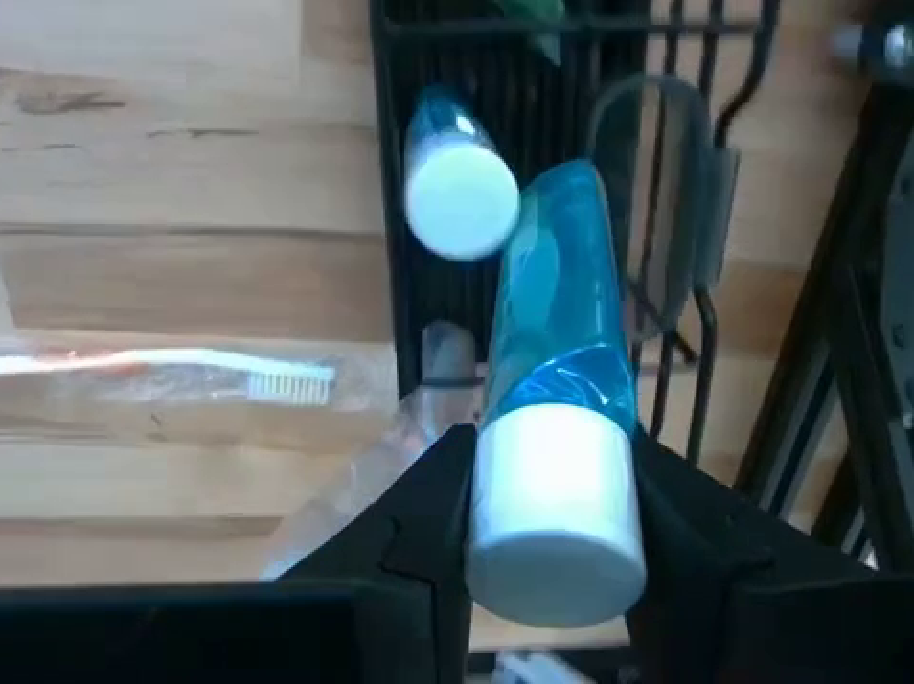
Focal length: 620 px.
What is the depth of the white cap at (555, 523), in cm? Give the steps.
Real size ≈ 2.9 cm
Edge pixels: (555, 405), (555, 625)
Size in pixels = 625 − 405 = 220 px
Depth = focal length × real size / size in pixels = 620 × 2.9 / 220 = 8.2 cm
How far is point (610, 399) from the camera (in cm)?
9.2
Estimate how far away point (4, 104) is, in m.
0.187
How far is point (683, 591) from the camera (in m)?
0.068
